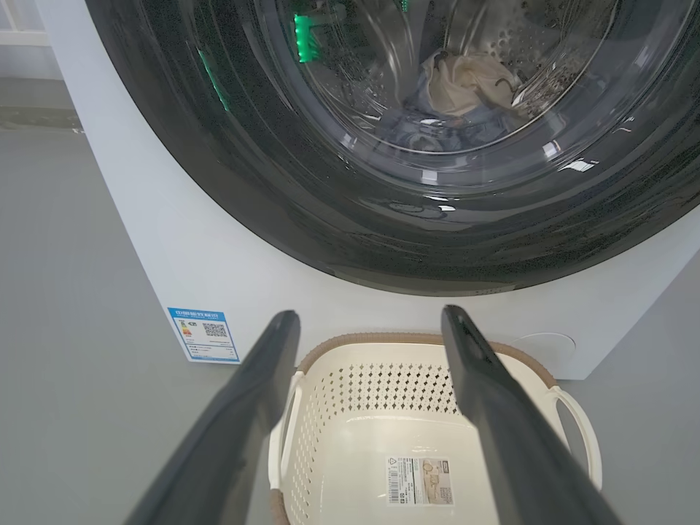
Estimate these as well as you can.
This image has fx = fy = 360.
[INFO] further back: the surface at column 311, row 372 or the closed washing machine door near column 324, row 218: surface at column 311, row 372
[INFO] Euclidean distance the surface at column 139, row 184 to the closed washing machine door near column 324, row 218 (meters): 0.17
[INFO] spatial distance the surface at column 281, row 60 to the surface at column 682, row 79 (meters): 0.28
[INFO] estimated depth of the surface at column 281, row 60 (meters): 0.25
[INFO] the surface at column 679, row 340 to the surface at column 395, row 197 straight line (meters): 0.63
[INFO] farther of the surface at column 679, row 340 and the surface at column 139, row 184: surface at column 679, row 340
